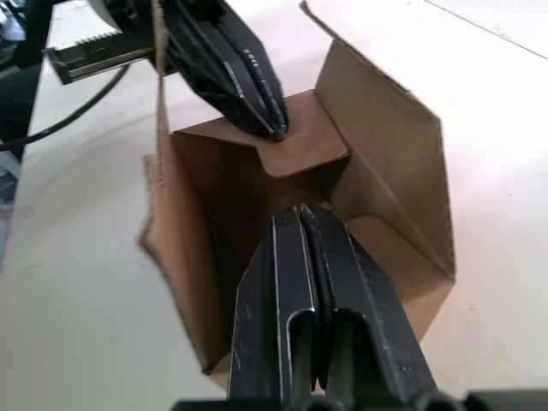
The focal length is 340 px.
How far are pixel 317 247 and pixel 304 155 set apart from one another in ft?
0.213

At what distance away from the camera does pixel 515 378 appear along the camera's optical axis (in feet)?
0.373

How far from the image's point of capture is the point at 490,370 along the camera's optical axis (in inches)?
4.56

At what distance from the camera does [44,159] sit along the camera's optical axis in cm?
24.0

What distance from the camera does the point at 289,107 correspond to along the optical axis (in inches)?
5.76

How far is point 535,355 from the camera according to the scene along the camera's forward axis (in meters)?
0.117

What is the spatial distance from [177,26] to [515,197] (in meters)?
0.169

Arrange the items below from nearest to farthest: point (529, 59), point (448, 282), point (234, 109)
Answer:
1. point (448, 282)
2. point (234, 109)
3. point (529, 59)

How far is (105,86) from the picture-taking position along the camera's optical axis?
0.278 metres

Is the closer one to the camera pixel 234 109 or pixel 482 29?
pixel 234 109

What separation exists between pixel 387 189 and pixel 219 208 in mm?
80

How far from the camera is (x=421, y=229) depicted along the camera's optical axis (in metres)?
0.095

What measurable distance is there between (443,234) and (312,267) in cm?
4.2

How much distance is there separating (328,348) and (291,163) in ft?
0.260

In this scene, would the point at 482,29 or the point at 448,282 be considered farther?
the point at 482,29

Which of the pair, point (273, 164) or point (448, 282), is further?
point (273, 164)

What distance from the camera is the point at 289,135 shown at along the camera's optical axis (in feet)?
0.442

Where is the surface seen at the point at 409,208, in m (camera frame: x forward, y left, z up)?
(0.098, -0.039, -0.001)

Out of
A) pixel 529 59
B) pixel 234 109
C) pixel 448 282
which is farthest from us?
pixel 529 59

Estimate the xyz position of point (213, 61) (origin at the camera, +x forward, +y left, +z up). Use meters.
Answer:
(0.122, 0.022, 0.052)

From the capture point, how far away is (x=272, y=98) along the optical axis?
0.426ft

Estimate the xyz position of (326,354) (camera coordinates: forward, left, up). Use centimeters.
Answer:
(6.1, -0.9, -2.7)

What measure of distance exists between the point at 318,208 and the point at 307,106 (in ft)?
0.228
